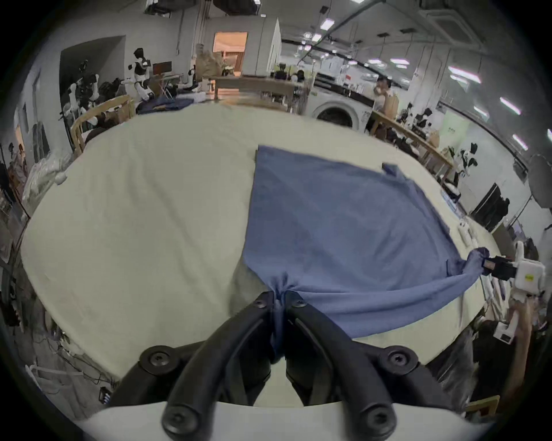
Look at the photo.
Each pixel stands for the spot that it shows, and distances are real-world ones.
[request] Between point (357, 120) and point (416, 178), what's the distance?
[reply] roughly 35.3 inches
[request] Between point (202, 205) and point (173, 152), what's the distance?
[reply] roughly 8.6 inches
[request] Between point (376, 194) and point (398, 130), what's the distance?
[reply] roughly 57.0 inches
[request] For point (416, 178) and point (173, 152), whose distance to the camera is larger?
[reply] point (416, 178)
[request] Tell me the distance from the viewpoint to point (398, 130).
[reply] roughly 44.9 inches
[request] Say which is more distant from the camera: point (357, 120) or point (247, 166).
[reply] point (357, 120)
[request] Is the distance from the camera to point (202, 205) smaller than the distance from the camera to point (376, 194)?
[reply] yes
